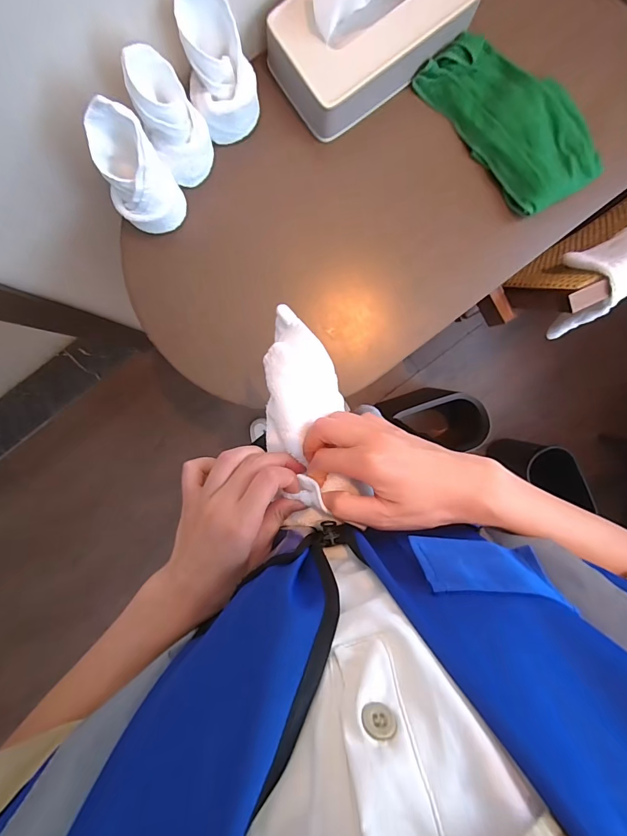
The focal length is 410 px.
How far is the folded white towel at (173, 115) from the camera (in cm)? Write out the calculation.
Opposite edges: (125, 46), (205, 179)
Actual size: about 18.3 cm
Apparent size = sqrt((205 - 125)^2 + (179 - 46)^2) = 155 px
Distance from the camera = focal length * actual size / apparent size = 410 * 18.3 / 155 = 48.4 cm
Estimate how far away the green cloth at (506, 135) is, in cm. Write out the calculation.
Opposite edges: (450, 42), (575, 193)
Actual size: about 27.1 cm
Apparent size = sqrt((575 - 450)^2 + (193 - 42)^2) = 196 px
Distance from the camera = focal length * actual size / apparent size = 410 * 27.1 / 196 = 56.7 cm
